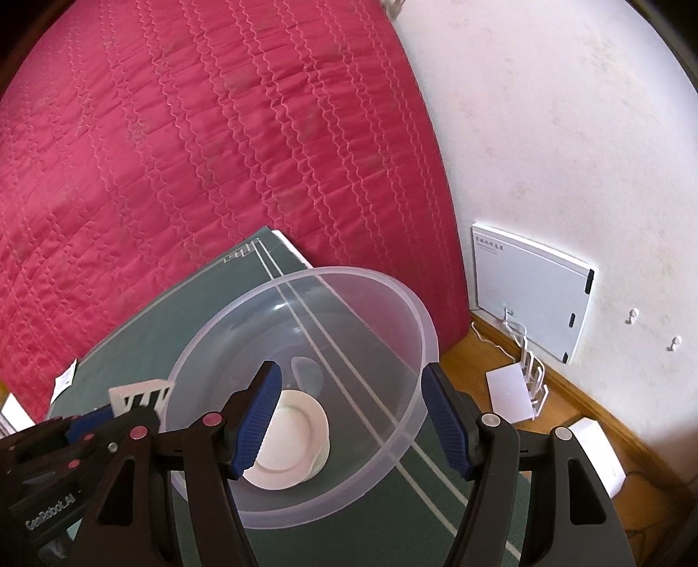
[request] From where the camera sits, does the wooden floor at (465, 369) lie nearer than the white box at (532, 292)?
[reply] No.
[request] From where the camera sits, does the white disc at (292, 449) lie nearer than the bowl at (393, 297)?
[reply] Yes.
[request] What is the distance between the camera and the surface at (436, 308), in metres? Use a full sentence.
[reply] The surface at (436, 308) lies at roughly 0.863m from the camera.
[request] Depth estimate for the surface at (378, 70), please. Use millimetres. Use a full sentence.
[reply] Looking through the camera, the surface at (378, 70) is about 488mm away.
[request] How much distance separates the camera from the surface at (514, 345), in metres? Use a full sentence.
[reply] In camera coordinates, the surface at (514, 345) has a depth of 0.792m.
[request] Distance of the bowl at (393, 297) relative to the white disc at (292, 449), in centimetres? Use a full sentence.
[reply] The Euclidean distance from the white disc at (292, 449) to the bowl at (393, 297) measures 12.8cm.
